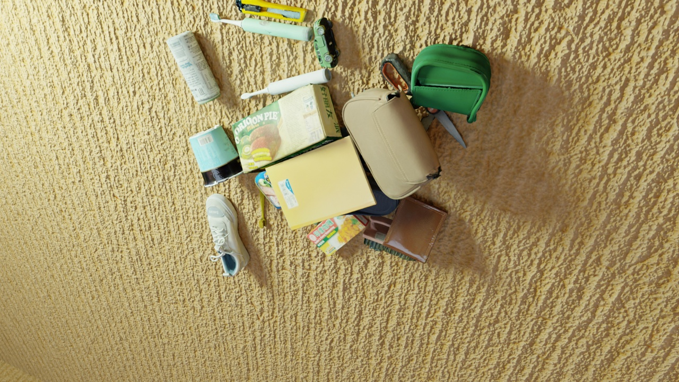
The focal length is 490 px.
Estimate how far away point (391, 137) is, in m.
0.821
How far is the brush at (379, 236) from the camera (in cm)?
107.4
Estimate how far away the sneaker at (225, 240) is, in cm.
129.7
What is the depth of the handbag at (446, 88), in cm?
82.3
